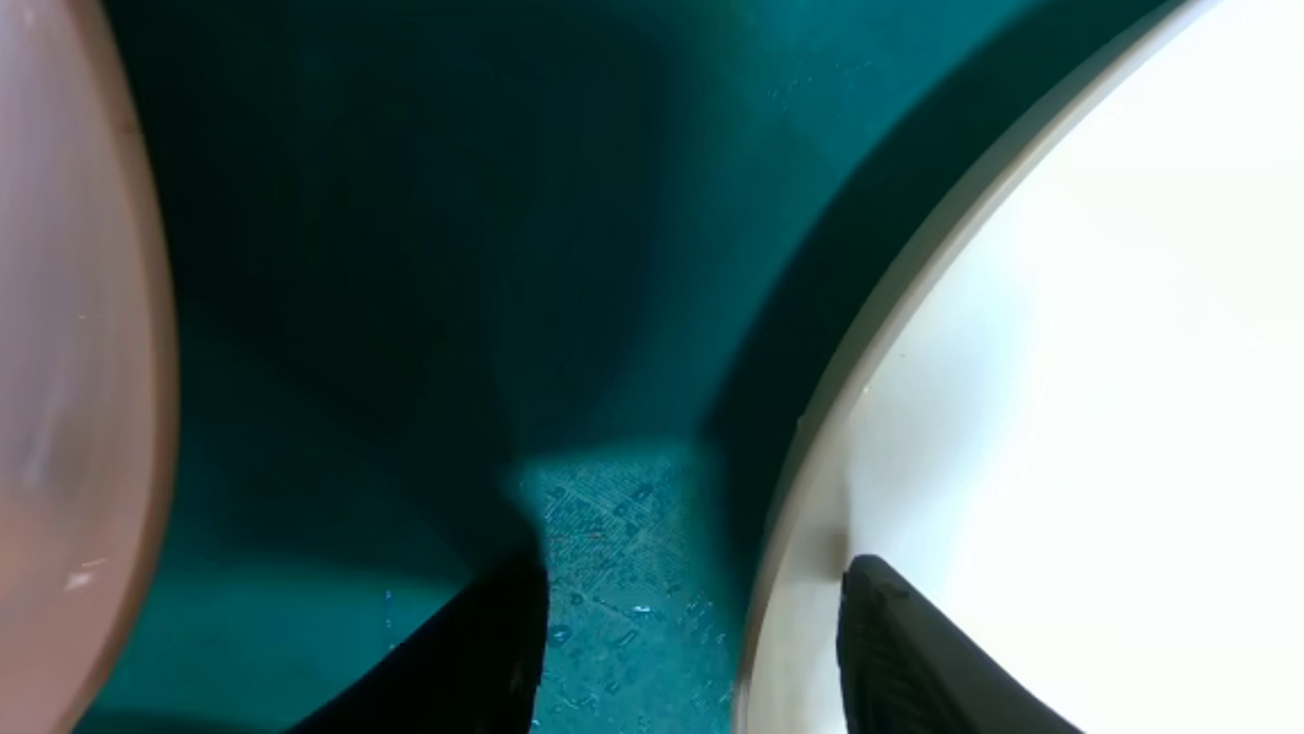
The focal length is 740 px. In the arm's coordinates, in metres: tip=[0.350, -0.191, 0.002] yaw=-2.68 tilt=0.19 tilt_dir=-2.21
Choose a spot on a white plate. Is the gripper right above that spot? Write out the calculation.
White plate: pixel (1146, 371)
Going straight down, the gripper lands at: (684, 575)
Gap right in the image ≈ 0.061 m
Gap up in the image ≈ 0.026 m
Image right, in the arm's axes = (cos(yaw), sin(yaw)) = (cos(-2.68), sin(-2.68)) = (-0.895, -0.445)
Image up, in the arm's axes = (-sin(yaw), cos(yaw)) = (0.445, -0.895)
Move = gap right × image right + gap up × image up = 0.061 × (-0.895, -0.445) + 0.026 × (0.445, -0.895) = (-0.043, -0.050) m
Target = tip + move = (0.350, -0.191) + (-0.043, -0.050) = (0.307, -0.241) m
Distance to move = √((-0.043)² + (-0.050)²) = 0.066 m
Lined up (within 0.02 m)? 0.066 ≥ 0.02, so no
